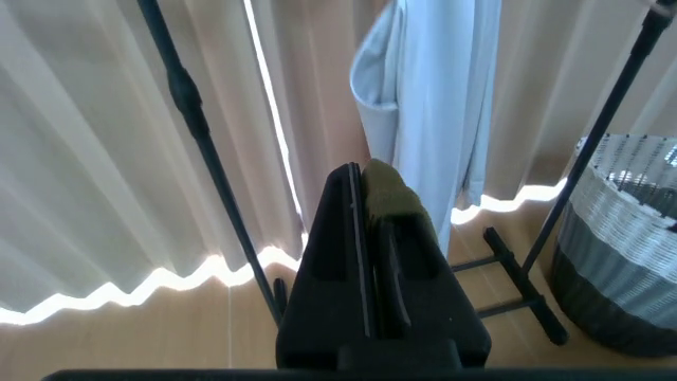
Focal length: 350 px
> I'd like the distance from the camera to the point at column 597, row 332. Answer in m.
About 0.918 m.
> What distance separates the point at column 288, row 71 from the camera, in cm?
About 74.4 cm.
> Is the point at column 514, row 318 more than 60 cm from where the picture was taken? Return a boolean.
True
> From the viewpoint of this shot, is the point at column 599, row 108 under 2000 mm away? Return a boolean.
True
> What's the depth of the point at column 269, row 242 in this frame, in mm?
About 1154 mm.
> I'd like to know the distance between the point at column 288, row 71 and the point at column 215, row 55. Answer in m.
About 0.150 m.
